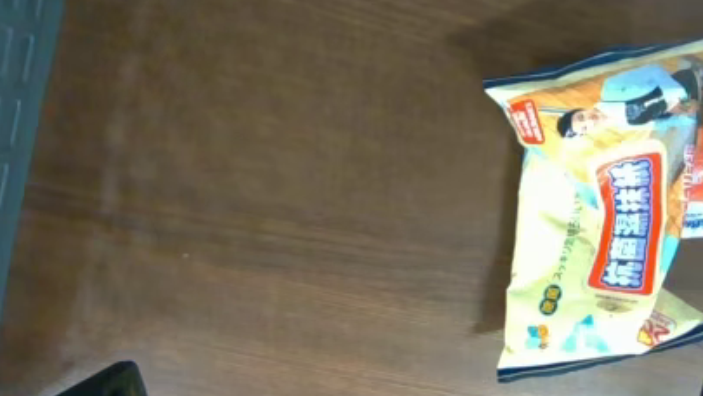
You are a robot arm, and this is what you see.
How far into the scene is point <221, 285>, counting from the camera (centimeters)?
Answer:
39.4 centimeters
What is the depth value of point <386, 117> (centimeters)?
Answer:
38.1 centimeters
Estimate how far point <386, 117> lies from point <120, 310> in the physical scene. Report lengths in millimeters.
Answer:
218 millimeters
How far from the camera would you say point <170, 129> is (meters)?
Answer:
0.388 meters
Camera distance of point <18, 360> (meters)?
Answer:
0.403 meters
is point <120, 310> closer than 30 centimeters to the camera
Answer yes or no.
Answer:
no
